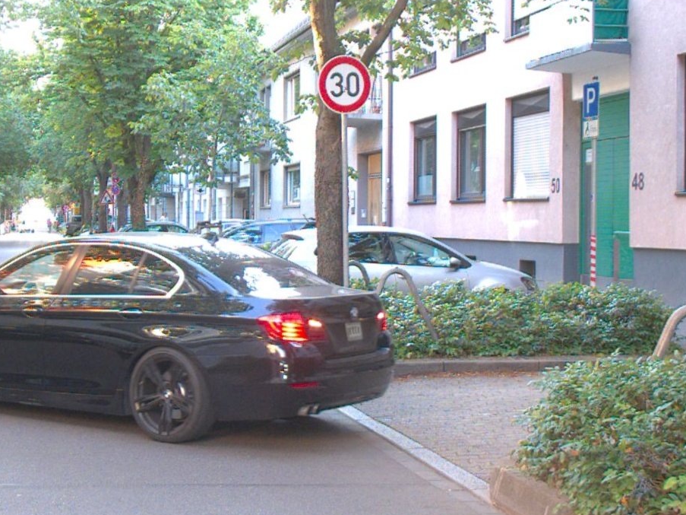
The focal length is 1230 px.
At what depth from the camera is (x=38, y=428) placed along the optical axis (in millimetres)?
8977

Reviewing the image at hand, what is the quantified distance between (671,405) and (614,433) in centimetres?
37

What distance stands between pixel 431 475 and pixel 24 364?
11.1 ft

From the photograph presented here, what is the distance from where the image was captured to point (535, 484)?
6.70 m

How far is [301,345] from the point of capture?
843cm

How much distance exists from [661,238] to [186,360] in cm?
1192

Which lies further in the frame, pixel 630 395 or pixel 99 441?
pixel 99 441

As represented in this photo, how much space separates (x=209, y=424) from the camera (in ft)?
28.5

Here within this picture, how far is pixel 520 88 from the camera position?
24.2 metres

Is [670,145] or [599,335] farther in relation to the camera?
[670,145]

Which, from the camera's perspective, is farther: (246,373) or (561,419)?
(246,373)

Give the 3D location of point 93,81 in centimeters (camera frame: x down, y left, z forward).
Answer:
(-584, 863, 4181)

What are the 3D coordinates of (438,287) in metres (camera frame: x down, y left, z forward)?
(0.34, -1.14, 14.98)

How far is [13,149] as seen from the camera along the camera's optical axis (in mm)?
76119

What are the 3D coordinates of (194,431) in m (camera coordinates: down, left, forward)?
(1.16, 1.04, 8.59)

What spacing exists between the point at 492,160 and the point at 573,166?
3500 mm

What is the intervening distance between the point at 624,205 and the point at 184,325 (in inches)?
525

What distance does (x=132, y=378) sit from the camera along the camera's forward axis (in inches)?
348

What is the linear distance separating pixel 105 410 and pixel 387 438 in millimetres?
2100

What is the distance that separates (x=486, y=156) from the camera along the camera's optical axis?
25909mm

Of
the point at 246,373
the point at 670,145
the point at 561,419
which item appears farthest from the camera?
the point at 670,145

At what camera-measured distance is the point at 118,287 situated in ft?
31.4

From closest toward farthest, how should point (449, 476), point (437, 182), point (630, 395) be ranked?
point (630, 395), point (449, 476), point (437, 182)
